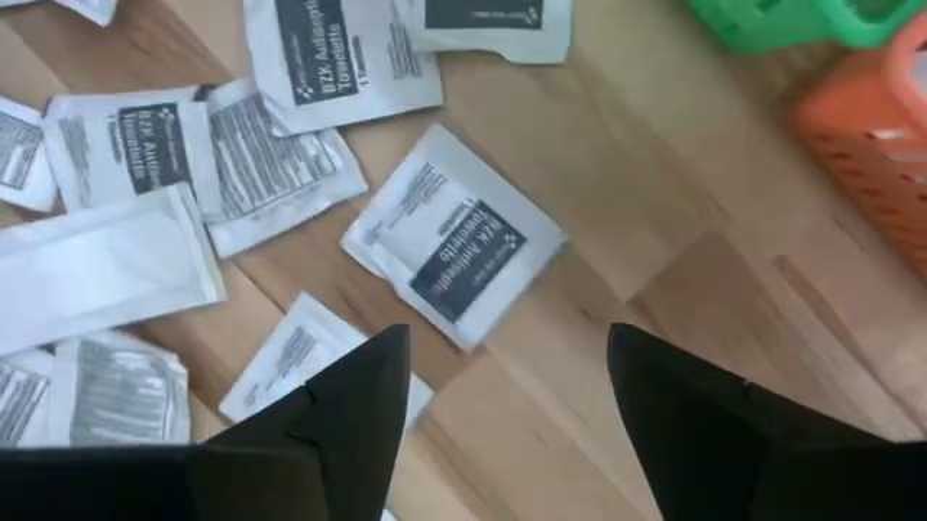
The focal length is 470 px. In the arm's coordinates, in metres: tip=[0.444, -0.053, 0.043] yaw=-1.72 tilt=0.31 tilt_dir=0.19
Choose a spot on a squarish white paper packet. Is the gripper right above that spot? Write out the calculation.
Squarish white paper packet: pixel (455, 249)
Where the gripper would land: (519, 308)
Offset right in the picture ≈ -0.020 m
Offset up in the picture ≈ 0.020 m
Picture right, in the arm's axes = (cos(yaw), sin(yaw)) = (cos(-1.72), sin(-1.72)) = (-0.149, -0.989)
Picture up, in the arm's axes = (-sin(yaw), cos(yaw)) = (0.989, -0.149)
Move = offset right × picture right + offset up × picture up = -0.020 × (-0.149, -0.989) + 0.020 × (0.989, -0.149) = (0.023, 0.017) m
Goal = tip + move = (0.444, -0.053) + (0.023, 0.017) = (0.467, -0.036) m
Distance to move = √(0.023² + 0.017²) = 0.029 m
Lined up (within 0.02 m)? 0.029 ≥ 0.02, so no
